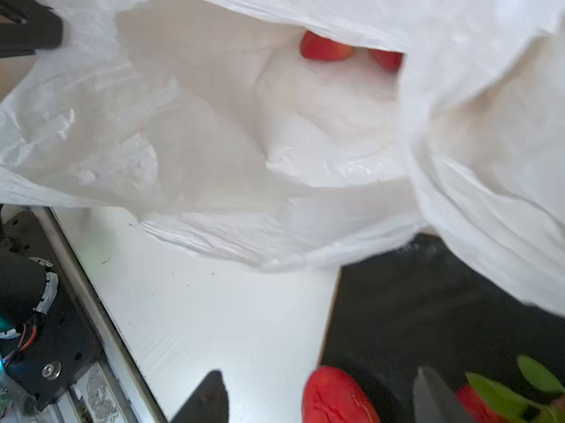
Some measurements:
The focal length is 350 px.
The image puts the thin white crinkly plastic bag at (189, 131) at a depth of 268mm.
Measured from the camera, the black tray at (432, 298) is 262mm away.
The distance of the black tray at (432, 298) from the thin white crinkly plastic bag at (189, 131) is about 220mm.
The distance from the camera to the spot at pixel (313, 364) is 279mm.
The distance from the camera to the spot at pixel (101, 186) is 226mm.
The image puts the spot at pixel (77, 252) at a depth of 392mm.
The camera is separated from the spot at pixel (21, 340) by 344mm.
